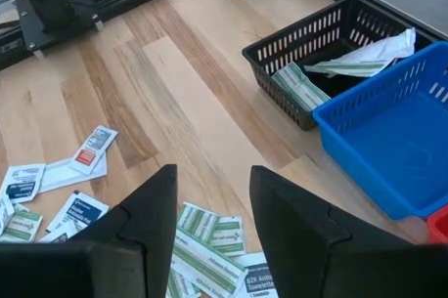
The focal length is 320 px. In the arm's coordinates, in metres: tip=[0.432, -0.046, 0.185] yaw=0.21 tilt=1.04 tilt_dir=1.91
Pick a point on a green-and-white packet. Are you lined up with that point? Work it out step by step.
Green-and-white packet: pixel (228, 240)
Spot straight below the gripper: (247, 288)
Error right in the picture ≈ -0.013 m
Error up in the picture ≈ 0.040 m
Picture right, in the arm's axes = (cos(yaw), sin(yaw)) = (cos(0.21), sin(0.21)) = (0.978, 0.208)
Picture up, in the arm's axes = (-sin(yaw), cos(yaw)) = (-0.208, 0.978)
Move = error right · picture right + error up · picture up = -0.013 · (0.978, 0.208) + 0.040 · (-0.208, 0.978) = (-0.021, 0.036) m
Target = tip + move = (0.432, -0.046) + (-0.021, 0.036) = (0.411, -0.010) m
Distance to move = √((-0.021)² + 0.036²) = 0.042 m
Lined up (within 0.02 m)? 0.042 ≥ 0.02, so no
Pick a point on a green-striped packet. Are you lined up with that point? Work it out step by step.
Green-striped packet: pixel (198, 220)
Spot straight below the gripper: (247, 288)
Error right in the picture ≈ -0.039 m
Error up in the picture ≈ 0.061 m
Picture right, in the arm's axes = (cos(yaw), sin(yaw)) = (cos(0.21), sin(0.21)) = (0.978, 0.208)
Picture up, in the arm's axes = (-sin(yaw), cos(yaw)) = (-0.208, 0.978)
Move = error right · picture right + error up · picture up = -0.039 · (0.978, 0.208) + 0.061 · (-0.208, 0.978) = (-0.051, 0.052) m
Target = tip + move = (0.432, -0.046) + (-0.051, 0.052) = (0.381, 0.006) m
Distance to move = √((-0.051)² + 0.052²) = 0.073 m
Lined up (within 0.02 m)? 0.073 ≥ 0.02, so no
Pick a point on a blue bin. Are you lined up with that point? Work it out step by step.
Blue bin: pixel (409, 125)
Spot straight below the gripper: (247, 288)
Error right in the picture ≈ 0.176 m
Error up in the picture ≈ 0.138 m
Picture right, in the arm's axes = (cos(yaw), sin(yaw)) = (cos(0.21), sin(0.21)) = (0.978, 0.208)
Picture up, in the arm's axes = (-sin(yaw), cos(yaw)) = (-0.208, 0.978)
Move = error right · picture right + error up · picture up = 0.176 · (0.978, 0.208) + 0.138 · (-0.208, 0.978) = (0.143, 0.172) m
Target = tip + move = (0.432, -0.046) + (0.143, 0.172) = (0.575, 0.126) m
Distance to move = √(0.143² + 0.172²) = 0.224 m
Lined up (within 0.02 m)? 0.224 ≥ 0.02, so no
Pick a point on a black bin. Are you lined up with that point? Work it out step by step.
Black bin: pixel (347, 24)
Spot straight below the gripper: (247, 288)
Error right in the picture ≈ 0.154 m
Error up in the picture ≈ 0.275 m
Picture right, in the arm's axes = (cos(yaw), sin(yaw)) = (cos(0.21), sin(0.21)) = (0.978, 0.208)
Picture up, in the arm's axes = (-sin(yaw), cos(yaw)) = (-0.208, 0.978)
Move = error right · picture right + error up · picture up = 0.154 · (0.978, 0.208) + 0.275 · (-0.208, 0.978) = (0.093, 0.301) m
Target = tip + move = (0.432, -0.046) + (0.093, 0.301) = (0.525, 0.255) m
Distance to move = √(0.093² + 0.301²) = 0.315 m
Lined up (within 0.02 m)? 0.315 ≥ 0.02, so no
